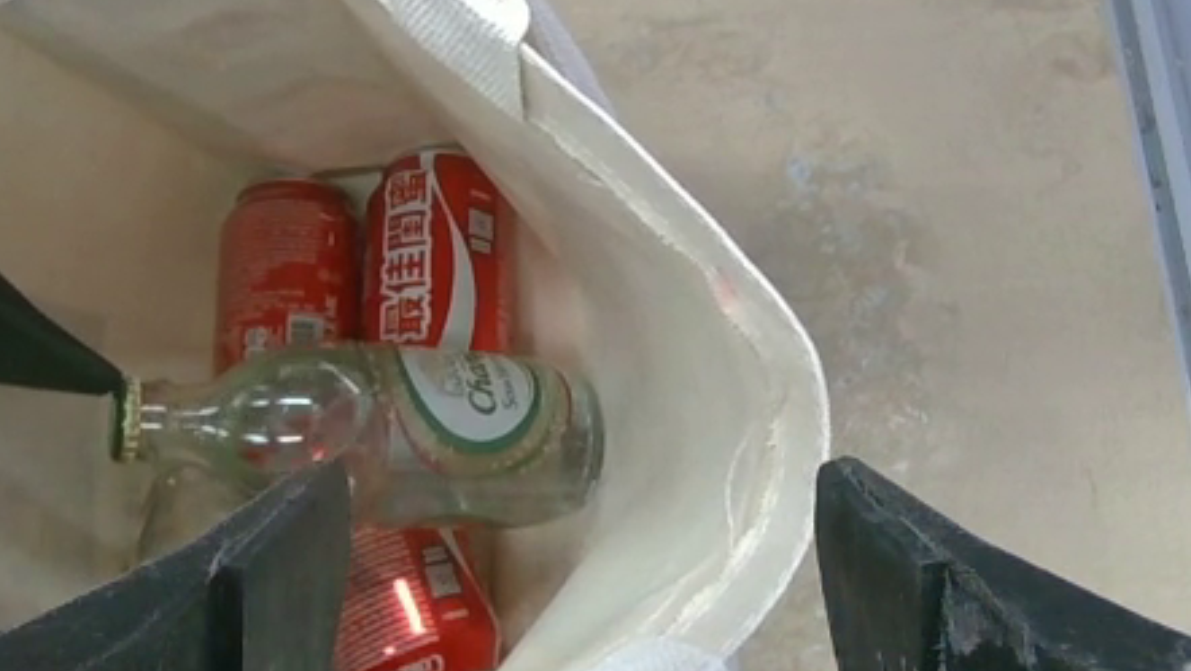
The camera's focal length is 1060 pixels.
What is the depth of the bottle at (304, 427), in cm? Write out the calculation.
True size ≈ 16.6 cm
Edges: (118, 413), (602, 451)
Size in the image = sqrt((602 - 118)^2 + (451 - 413)^2) = 485 px
Depth = focal length * true size / size in the image = 1060 * 16.6 / 485 = 36.3 cm
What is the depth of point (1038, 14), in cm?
52.2
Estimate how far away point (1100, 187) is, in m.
0.486
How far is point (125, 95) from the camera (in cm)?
37.8
